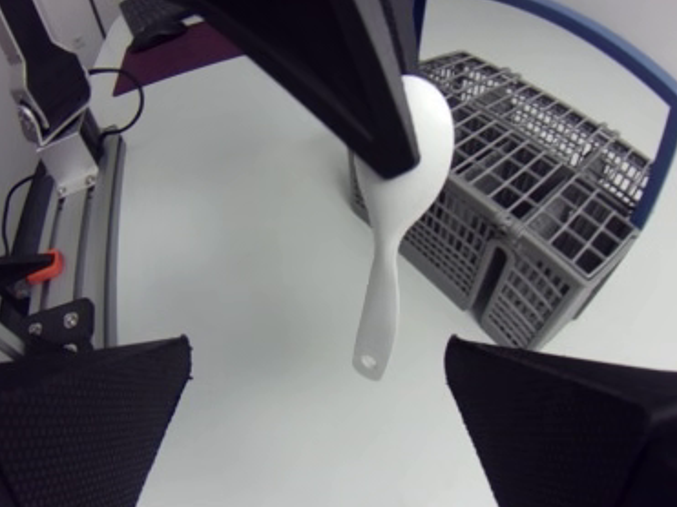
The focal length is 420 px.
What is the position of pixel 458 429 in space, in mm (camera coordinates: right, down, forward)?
(84, 123, 263)

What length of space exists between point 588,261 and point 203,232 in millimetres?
329

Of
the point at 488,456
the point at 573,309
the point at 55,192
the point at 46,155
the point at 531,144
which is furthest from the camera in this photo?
the point at 55,192

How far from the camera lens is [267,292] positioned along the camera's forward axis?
0.342m

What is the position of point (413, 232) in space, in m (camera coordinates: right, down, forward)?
(0.057, -0.016, 0.314)

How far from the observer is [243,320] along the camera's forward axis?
327 mm

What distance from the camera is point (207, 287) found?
0.349 metres

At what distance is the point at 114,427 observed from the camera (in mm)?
63

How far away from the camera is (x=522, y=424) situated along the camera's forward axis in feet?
0.220

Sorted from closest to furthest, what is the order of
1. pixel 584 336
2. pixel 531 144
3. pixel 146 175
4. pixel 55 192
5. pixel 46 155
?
pixel 531 144 < pixel 584 336 < pixel 46 155 < pixel 55 192 < pixel 146 175

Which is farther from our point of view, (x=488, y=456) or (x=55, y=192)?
(x=55, y=192)

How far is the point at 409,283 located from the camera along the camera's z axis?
13.28 inches

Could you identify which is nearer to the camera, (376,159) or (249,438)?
(376,159)

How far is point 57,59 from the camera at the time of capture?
316 millimetres

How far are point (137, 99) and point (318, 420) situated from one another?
55.4 centimetres

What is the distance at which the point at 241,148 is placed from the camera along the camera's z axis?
18.21 inches

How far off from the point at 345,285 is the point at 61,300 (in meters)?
0.250

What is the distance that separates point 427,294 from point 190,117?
0.395 meters

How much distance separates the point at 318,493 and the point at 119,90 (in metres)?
0.672

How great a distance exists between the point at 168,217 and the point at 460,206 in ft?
0.969

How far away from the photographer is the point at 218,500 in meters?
0.240

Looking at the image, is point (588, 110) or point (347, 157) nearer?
point (347, 157)

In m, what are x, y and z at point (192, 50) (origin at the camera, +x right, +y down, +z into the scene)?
(-0.265, -0.372, 0.660)
